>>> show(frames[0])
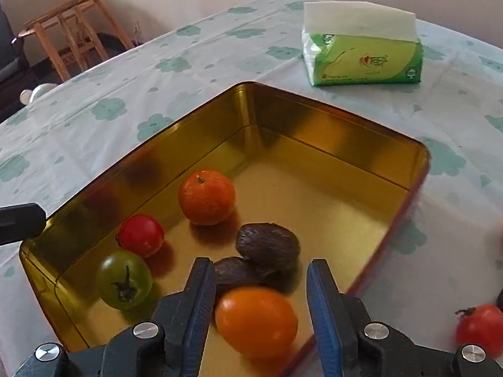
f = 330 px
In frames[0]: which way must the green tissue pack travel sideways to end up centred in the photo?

Left

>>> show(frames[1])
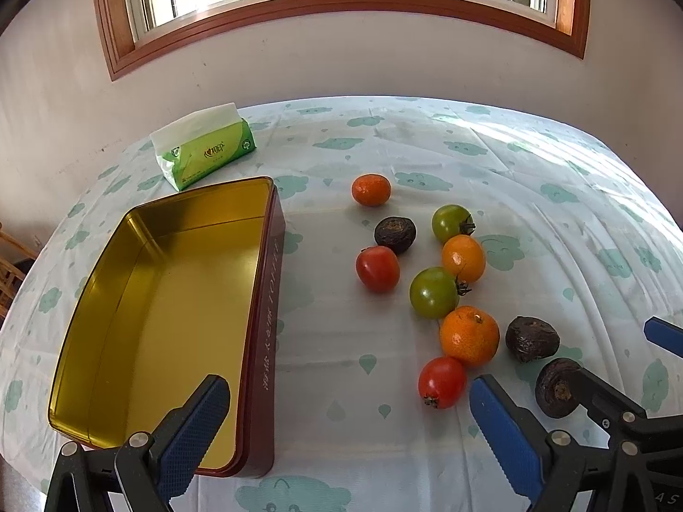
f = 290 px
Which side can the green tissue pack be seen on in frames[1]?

Left

